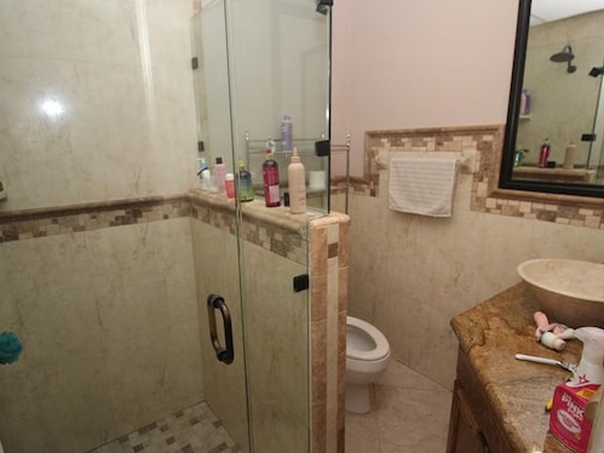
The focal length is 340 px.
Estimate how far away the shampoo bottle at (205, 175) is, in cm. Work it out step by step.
Edges: (200, 158), (207, 189)
Real size ≈ 17.4 cm
Apparent size = √((207 − 200)² + (189 − 158)²) = 32 px
Depth = focal length × real size ÷ apparent size = 340 × 17.4 ÷ 32 = 184.9 cm
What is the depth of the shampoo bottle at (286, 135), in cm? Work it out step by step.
Edges: (286, 114), (286, 150)
Real size ≈ 19.4 cm
Apparent size = 150 − 114 = 36 px
Depth = focal length × real size ÷ apparent size = 340 × 19.4 ÷ 36 = 183.2 cm
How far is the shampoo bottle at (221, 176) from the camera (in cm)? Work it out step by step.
Edges: (220, 156), (221, 194)
Real size ≈ 18.4 cm
Apparent size = √((221 − 220)² + (194 − 156)²) = 38 px
Depth = focal length × real size ÷ apparent size = 340 × 18.4 ÷ 38 = 164.6 cm
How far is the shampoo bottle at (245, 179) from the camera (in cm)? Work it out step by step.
Edges: (242, 160), (245, 202)
Real size ≈ 18.4 cm
Apparent size = √((245 − 242)² + (202 − 160)²) = 42 px
Depth = focal length × real size ÷ apparent size = 340 × 18.4 ÷ 42 = 149.0 cm
